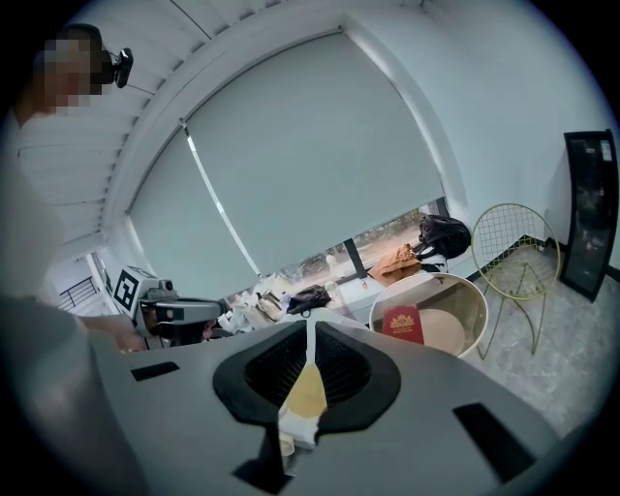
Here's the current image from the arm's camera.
<question>How far does the camera sit from the book?</question>
<answer>559 millimeters</answer>
<question>Q: distance between the spot at pixel (226, 139) and the spot at pixel (329, 120)?</question>
<answer>830 millimeters</answer>
<question>hey which is further back, the spot at pixel (369, 260) or the spot at pixel (397, 263)</question>
<answer>the spot at pixel (369, 260)</answer>
